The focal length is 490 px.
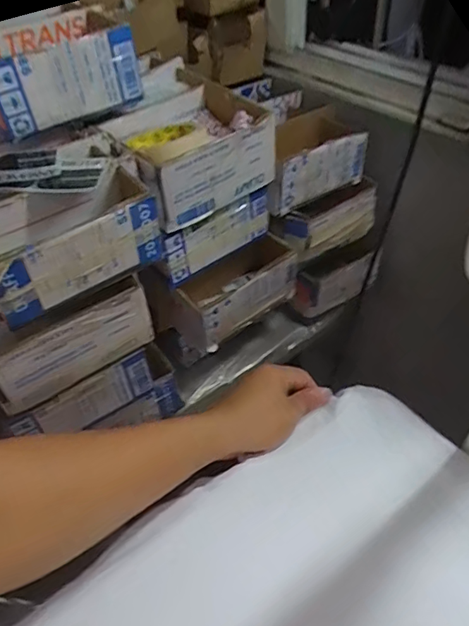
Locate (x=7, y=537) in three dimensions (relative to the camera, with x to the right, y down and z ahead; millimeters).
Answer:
(-135, 134, 295)

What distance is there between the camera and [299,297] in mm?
671

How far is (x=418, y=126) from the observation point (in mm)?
570

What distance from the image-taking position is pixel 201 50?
0.697 metres

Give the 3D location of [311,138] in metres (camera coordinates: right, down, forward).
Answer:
(0.114, -0.255, 0.726)

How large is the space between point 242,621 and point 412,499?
0.163m

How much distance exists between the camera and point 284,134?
68.1 cm

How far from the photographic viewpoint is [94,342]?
456 mm

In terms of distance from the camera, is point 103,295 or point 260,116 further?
point 260,116

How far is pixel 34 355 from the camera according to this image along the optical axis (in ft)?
1.380

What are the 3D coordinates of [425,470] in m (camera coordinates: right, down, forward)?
(0.164, 0.135, 0.426)

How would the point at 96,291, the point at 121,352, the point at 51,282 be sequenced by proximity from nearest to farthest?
the point at 51,282, the point at 96,291, the point at 121,352

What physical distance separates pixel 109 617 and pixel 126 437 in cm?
12.7

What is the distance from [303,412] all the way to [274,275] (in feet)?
0.643

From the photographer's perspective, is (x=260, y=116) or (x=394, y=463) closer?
(x=394, y=463)

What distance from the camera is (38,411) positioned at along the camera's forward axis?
464 mm

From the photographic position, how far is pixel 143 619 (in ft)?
1.165

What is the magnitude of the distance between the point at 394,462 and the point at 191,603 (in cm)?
20.1

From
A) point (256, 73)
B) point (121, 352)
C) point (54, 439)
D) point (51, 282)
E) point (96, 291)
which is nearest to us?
point (54, 439)

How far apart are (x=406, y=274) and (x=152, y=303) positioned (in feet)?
1.204

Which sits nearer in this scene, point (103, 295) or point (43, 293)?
point (43, 293)

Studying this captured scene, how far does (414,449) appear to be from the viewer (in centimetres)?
44.2

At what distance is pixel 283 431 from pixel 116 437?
15.7cm
